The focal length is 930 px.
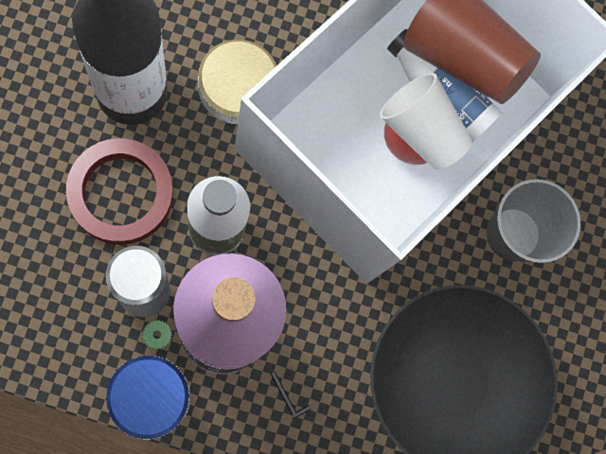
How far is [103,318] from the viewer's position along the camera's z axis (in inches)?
37.02

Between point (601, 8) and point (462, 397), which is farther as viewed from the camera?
point (601, 8)

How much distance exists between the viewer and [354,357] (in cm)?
96.1

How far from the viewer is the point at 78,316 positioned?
3.077 feet

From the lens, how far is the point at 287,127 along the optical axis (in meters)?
0.995

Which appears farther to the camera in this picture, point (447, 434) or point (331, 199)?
point (447, 434)

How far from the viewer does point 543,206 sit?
38.43 inches

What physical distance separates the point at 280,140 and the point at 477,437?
37.3 centimetres

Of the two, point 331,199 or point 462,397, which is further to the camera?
point 462,397

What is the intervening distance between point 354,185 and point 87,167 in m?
0.280

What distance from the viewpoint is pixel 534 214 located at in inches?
39.23

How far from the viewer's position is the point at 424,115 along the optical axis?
87.2cm

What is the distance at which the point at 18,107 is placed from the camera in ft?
3.185

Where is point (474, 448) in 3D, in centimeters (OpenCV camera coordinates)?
(17.3, 22.3, 94.0)

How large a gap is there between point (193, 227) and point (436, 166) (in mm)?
243

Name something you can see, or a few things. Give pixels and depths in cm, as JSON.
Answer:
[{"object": "cup", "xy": [427, 121], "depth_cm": 87.5}, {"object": "bottle", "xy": [218, 215], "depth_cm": 82.8}, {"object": "bowl", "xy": [463, 375], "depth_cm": 96.6}]

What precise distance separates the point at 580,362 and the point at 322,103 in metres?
0.387

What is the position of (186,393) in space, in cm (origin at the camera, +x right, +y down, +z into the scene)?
(-10.5, 15.0, 82.9)
